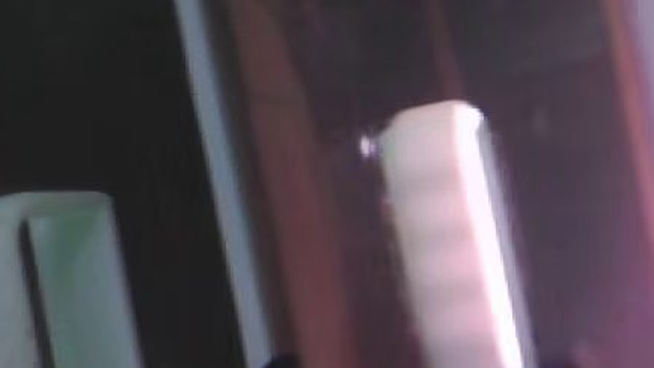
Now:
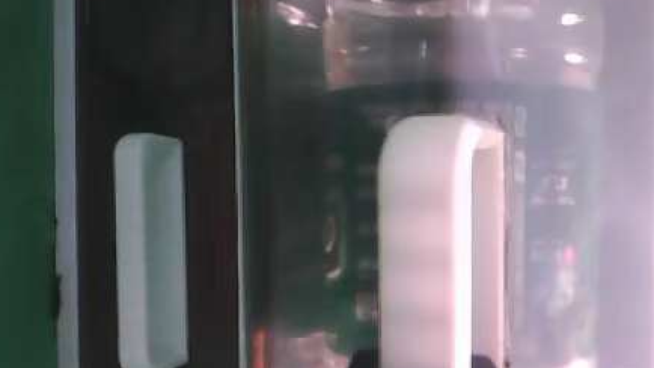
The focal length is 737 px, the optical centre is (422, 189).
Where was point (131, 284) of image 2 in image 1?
out of view
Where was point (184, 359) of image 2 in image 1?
out of view
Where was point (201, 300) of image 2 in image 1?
out of view
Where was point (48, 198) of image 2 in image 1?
out of view
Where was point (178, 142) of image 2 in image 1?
out of view
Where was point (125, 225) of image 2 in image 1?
out of view
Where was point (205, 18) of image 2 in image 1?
out of view
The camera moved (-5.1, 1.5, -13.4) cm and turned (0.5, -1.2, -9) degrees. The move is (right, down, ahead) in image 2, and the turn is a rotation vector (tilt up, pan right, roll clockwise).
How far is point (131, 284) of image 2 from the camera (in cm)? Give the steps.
Same point in image 1: out of view, so can't triangulate
Depth ≈ 30.3 cm
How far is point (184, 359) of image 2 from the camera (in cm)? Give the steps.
Same point in image 1: out of view, so can't triangulate
Depth ≈ 32.8 cm
